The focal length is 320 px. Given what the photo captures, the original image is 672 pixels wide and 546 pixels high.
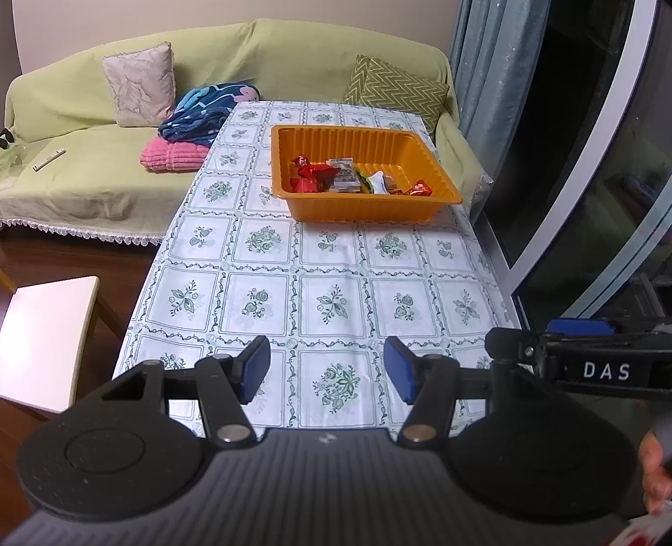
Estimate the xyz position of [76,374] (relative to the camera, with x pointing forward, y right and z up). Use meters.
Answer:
(0.546, -0.619, -0.251)

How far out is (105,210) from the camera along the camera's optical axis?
1.09 m

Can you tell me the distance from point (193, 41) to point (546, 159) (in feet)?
5.79

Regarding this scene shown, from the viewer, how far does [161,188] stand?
1.03 meters

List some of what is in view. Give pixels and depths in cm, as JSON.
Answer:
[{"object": "orange tray", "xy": [310, 209], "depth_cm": 42.6}]

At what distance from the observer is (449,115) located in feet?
4.10

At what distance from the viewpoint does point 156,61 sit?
99.1cm

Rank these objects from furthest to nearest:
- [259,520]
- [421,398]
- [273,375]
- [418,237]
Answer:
[418,237] → [273,375] → [421,398] → [259,520]

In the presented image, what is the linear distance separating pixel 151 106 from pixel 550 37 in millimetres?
1838

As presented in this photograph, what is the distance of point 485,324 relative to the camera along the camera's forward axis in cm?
37.7

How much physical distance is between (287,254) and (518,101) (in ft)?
3.71

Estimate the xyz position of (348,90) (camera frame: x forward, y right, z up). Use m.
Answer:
(1.250, 0.059, 0.811)

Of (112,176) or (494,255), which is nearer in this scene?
(112,176)

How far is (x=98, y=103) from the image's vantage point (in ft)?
3.97

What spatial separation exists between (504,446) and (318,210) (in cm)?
40.2

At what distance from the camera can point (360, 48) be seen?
3.755 ft

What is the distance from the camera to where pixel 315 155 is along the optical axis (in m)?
0.55

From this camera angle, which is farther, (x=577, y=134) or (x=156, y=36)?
(x=156, y=36)
